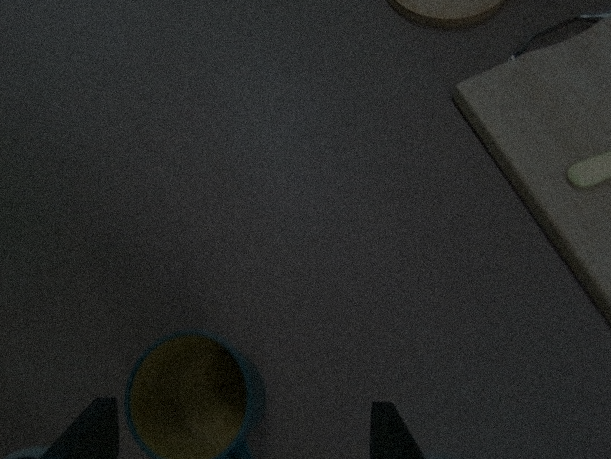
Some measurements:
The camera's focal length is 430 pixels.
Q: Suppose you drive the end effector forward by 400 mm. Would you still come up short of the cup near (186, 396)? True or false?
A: False.
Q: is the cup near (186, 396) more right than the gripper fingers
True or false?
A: False.
